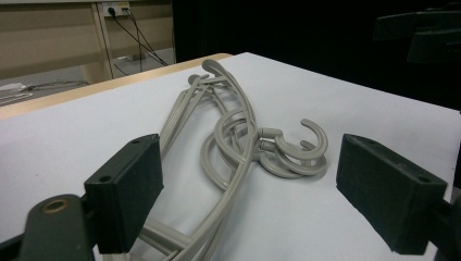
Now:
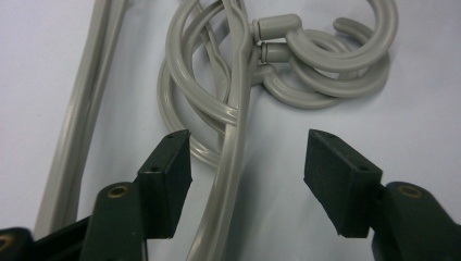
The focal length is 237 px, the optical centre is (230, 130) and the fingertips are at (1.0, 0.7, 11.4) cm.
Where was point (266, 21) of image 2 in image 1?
[266, 129]
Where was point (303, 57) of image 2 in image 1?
[282, 149]
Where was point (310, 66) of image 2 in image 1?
[285, 156]
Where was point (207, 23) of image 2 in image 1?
[234, 126]
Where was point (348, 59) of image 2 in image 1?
[305, 154]
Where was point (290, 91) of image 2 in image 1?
[274, 166]
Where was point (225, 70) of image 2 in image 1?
[240, 149]
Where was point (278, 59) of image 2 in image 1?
[269, 149]
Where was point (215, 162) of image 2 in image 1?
[226, 187]
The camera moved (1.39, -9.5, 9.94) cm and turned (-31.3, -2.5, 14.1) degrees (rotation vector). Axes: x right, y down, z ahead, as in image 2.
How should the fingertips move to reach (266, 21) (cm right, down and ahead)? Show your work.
Match in image 1: (266, 129)
Lens distortion: small
Without the rotation = (266, 129) rotated by (31.3, 2.5, -14.1) degrees = (265, -28)
Parallax in y = -28 - 21 = -49 px
Pixels from centre = -28 - 130 = -158 px
Depth = (focal length * move down - pixels from centre * move ahead) / parallax = (237 * (-9.5) - (-158) * 9.94) / (-49) = (-2251.5 - (-1570.52)) / (-49) = -680.98 / (-49) = 13.9 cm
Right of the camera = (x - centre x) * depth / focal length = (266 - 230) * 13.9 / 237 = 2.1 cm
Down from the camera = (y - centre y) * depth / focal length = (21 - 130) * 13.9 / 237 = -6.4 cm
From the fingertips = (right, down, depth) - fingertips = (2.1, -6.4, 13.9) - (1.0, 0.7, 11.4) = (1.1, -7.1, 2.5) cm
Between the fingers? no
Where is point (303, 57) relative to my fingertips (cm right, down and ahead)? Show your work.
Match in image 1: (282, 149)
Lens distortion: small
Without the rotation = (282, 149) rotated by (31.3, 2.5, -14.1) degrees = (287, -6)
Parallax in y = -6 - 57 = -63 px
Pixels from centre = -6 - 130 = -136 px
Depth = (focal length * move down - pixels from centre * move ahead) / parallax = (237 * (-9.5) - (-136) * 9.94) / (-63) = (-2251.5 - (-1351.84)) / (-63) = -899.66 / (-63) = 14.3 cm
Right of the camera = (x - centre x) * depth / focal length = (303 - 230) * 14.3 / 237 = 4.4 cm
Down from the camera = (y - centre y) * depth / focal length = (57 - 130) * 14.3 / 237 = -4.4 cm
From the fingertips = (right, down, depth) - fingertips = (4.4, -4.4, 14.3) - (1.0, 0.7, 11.4) = (3.4, -5.1, 2.9) cm
Between the fingers? no
